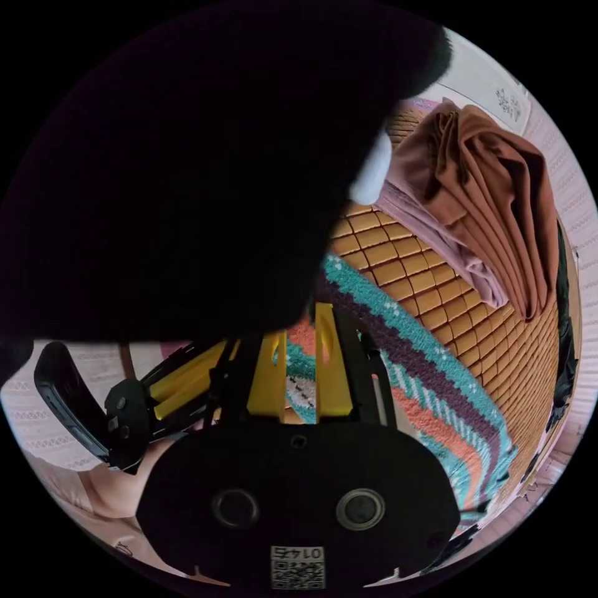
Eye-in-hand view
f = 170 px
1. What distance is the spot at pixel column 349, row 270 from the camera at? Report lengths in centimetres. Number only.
20.4
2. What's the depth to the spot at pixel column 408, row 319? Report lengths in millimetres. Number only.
188
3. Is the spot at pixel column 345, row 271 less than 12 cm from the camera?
No
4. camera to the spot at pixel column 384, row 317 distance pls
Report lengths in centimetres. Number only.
19.3
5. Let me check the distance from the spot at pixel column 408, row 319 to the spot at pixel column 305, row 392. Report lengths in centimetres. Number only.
15.1
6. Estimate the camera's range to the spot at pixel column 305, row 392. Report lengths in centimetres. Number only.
18.6
